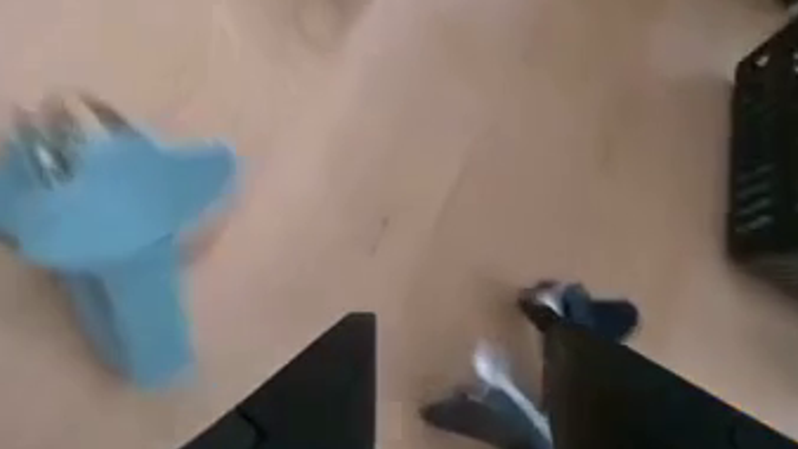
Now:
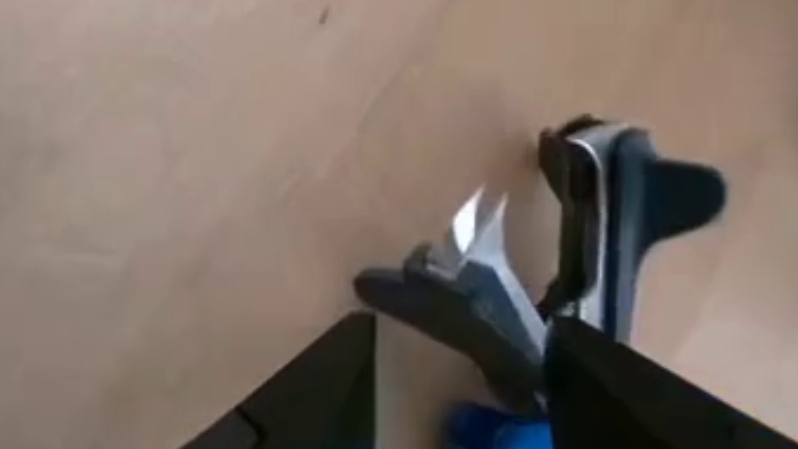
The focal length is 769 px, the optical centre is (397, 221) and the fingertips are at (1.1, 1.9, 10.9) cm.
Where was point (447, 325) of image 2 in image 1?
[483, 431]
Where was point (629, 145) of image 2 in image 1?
[574, 294]
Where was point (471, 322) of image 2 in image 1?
[498, 428]
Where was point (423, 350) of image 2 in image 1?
out of view
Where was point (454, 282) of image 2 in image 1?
[483, 403]
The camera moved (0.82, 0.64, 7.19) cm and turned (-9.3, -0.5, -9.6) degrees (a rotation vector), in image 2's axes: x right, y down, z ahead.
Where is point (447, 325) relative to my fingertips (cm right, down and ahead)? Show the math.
Match in image 1: (483, 431)
Lens distortion: small
Corrected for the turn = (483, 431) rotated by (9.3, 0.5, 9.6) degrees = (462, 314)
Parallax in x = 462 - 447 = 15 px
Pixels from centre = 462 - 397 = 65 px
Depth = (focal length × move right - pixels from centre × move ahead) / parallax = (769 × 0.82 - 65 × 7.19) / 15 = (630.58 - 467.35) / 15 = 163.23 / 15 = 10.9 cm
Right of the camera = (x - centre x) × depth / focal length = (447 - 397) × 10.9 / 769 = 0.7 cm
Down from the camera = (y - centre y) × depth / focal length = (325 - 221) × 10.9 / 769 = 1.5 cm
Offset = (right, down, depth) - fingertips = (0.7, 1.5, 10.9) - (1.1, 1.9, 10.9) = (-0.4, -0.4, 0.0) cm
Between the fingers? yes
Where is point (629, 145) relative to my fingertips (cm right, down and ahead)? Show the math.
Match in image 1: (574, 294)
Lens distortion: small
Corrected for the turn = (574, 294) rotated by (9.3, 0.5, 9.6) degrees = (576, 198)
Parallax in x = 576 - 629 = -53 px
Pixels from centre = 576 - 397 = 179 px
Depth = (focal length × move right - pixels from centre × move ahead) / parallax = (769 × 0.82 - 179 × 7.19) / (-53) = (630.58 - 1287.01) / (-53) = -656.43 / (-53) = 12.4 cm
Right of the camera = (x - centre x) × depth / focal length = (629 - 397) × 12.4 / 769 = 3.7 cm
Down from the camera = (y - centre y) × depth / focal length = (145 - 221) × 12.4 / 769 = -1.2 cm
Offset = (right, down, depth) - fingertips = (3.7, -1.2, 12.4) - (1.1, 1.9, 10.9) = (2.6, -3.1, 1.5) cm
Between the fingers? no
